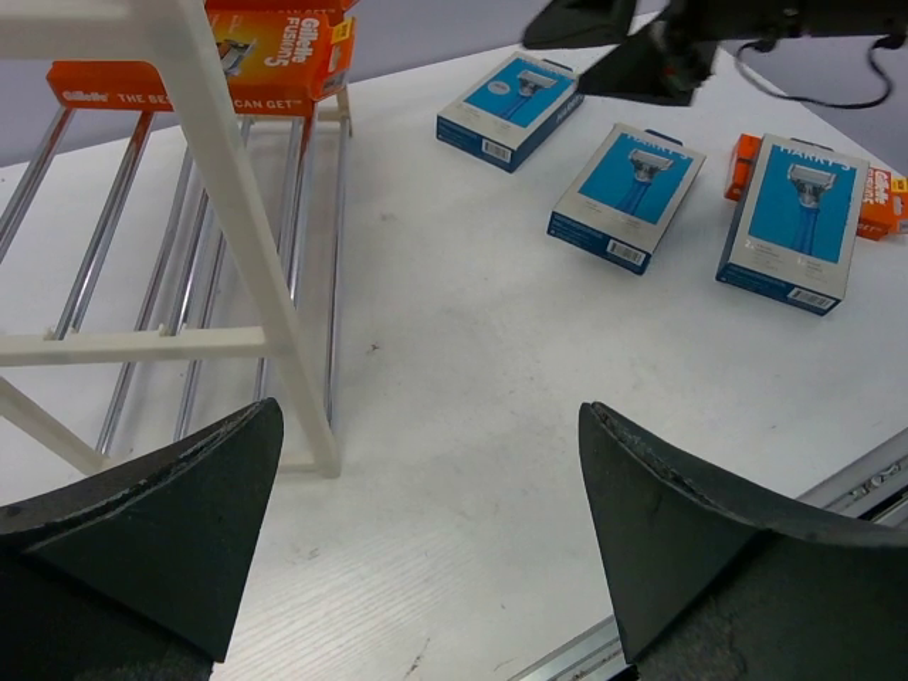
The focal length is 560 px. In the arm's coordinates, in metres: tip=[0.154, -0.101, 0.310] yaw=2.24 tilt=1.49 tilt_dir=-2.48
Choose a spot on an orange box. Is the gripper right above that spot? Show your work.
Orange box: pixel (285, 60)
Going straight down, the gripper lands at: (424, 611)
Gap right in the picture ≈ -0.113 m
Gap up in the picture ≈ 0.315 m
Picture right, in the arm's axes = (cos(yaw), sin(yaw)) = (cos(2.24), sin(2.24)) = (-0.620, 0.784)
Picture up, in the arm's axes = (-sin(yaw), cos(yaw)) = (-0.784, -0.620)
Move = gap right * picture right + gap up * picture up = -0.113 * (-0.620, 0.784) + 0.315 * (-0.784, -0.620) = (-0.177, -0.284) m
Goal = tip + move = (0.154, -0.101) + (-0.177, -0.284) = (-0.023, -0.385) m
Length of the move = sqrt((-0.177)^2 + (-0.284)^2) = 0.335 m
Lined up (within 0.02 m)? 0.335 >= 0.02, so no
